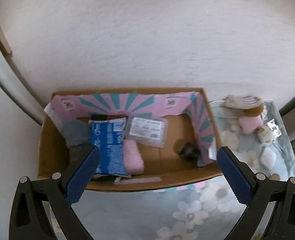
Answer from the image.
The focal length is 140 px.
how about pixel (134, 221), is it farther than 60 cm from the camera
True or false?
False

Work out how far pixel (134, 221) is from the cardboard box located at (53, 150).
23.8 cm

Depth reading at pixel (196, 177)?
22.7 cm

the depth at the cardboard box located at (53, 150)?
23.9 cm

